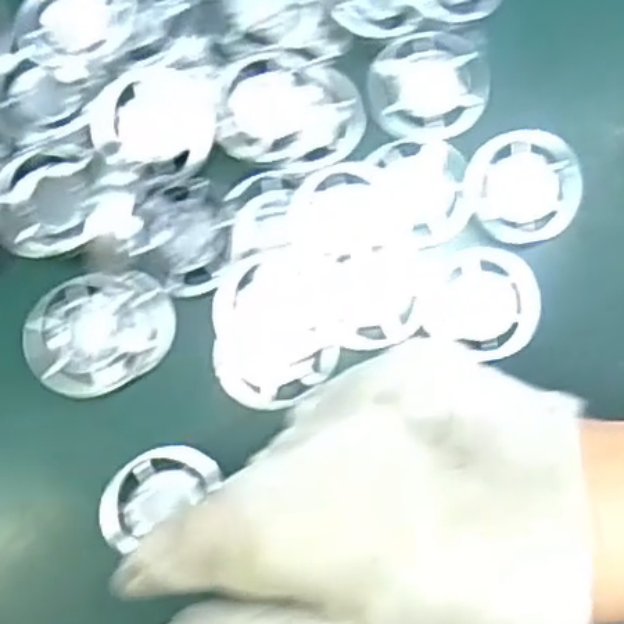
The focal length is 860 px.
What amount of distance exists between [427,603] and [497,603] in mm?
17

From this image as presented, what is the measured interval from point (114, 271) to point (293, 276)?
63mm

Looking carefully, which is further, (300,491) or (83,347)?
(83,347)

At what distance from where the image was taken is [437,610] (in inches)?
8.17

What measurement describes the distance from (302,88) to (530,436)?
0.153 m

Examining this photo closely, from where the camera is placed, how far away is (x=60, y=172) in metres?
0.304

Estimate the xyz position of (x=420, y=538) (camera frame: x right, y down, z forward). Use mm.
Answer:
(26, 55, 207)

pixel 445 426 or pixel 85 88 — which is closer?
pixel 445 426

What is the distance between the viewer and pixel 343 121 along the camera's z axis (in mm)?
314

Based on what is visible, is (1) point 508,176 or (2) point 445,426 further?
(1) point 508,176

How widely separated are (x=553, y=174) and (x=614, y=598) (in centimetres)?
15.7

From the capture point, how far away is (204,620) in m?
0.233

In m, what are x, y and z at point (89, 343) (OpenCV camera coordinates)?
(-0.076, 0.011, 0.300)

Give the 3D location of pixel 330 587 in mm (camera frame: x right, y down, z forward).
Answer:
(4, 66, 206)

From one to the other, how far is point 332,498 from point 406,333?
0.105m

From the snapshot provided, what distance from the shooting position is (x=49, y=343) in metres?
0.299

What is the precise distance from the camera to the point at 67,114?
31.3 centimetres

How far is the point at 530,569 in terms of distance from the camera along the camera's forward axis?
8.24 inches

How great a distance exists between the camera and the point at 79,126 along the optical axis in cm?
31.2

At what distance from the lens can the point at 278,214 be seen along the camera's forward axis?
0.304 metres

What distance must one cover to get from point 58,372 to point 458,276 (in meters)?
0.142
